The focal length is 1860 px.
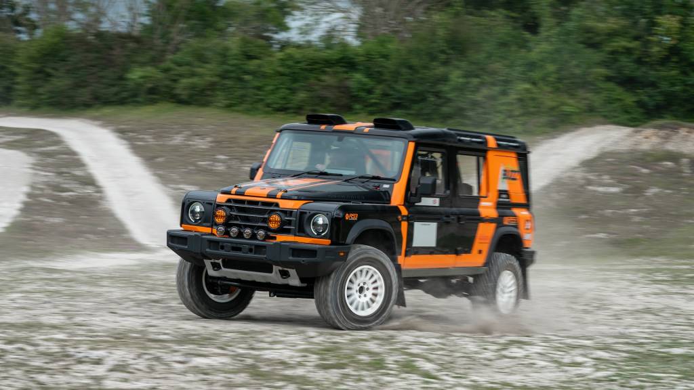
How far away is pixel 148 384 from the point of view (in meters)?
12.2

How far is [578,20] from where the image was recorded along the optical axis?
6780 centimetres

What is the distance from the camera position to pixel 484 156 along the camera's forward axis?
2173cm

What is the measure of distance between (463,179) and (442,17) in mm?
46816

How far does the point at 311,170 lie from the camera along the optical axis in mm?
19357

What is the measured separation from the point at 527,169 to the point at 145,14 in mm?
51993

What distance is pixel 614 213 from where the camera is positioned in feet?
144

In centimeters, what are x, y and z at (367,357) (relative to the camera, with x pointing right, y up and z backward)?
(16, -126, -1443)

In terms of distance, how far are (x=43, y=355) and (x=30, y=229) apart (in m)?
22.2

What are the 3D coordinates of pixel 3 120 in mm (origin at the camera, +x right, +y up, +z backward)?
(-11298, 2443, -61343)

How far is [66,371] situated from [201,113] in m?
50.3

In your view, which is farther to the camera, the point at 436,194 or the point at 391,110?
the point at 391,110

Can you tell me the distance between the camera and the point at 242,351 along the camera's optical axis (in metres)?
14.3

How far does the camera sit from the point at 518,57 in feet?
216

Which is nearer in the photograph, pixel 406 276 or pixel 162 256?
pixel 406 276

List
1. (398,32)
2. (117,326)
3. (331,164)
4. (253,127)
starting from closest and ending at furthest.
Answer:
(117,326), (331,164), (253,127), (398,32)

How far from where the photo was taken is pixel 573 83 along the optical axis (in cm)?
6421

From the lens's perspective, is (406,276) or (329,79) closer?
(406,276)

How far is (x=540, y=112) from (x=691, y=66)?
851 cm

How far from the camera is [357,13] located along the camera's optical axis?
2829 inches

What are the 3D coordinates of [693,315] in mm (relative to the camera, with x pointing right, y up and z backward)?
(4106, -1433, -22077)

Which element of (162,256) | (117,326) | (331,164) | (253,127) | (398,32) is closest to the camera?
(117,326)

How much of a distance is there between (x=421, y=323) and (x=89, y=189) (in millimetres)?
24116
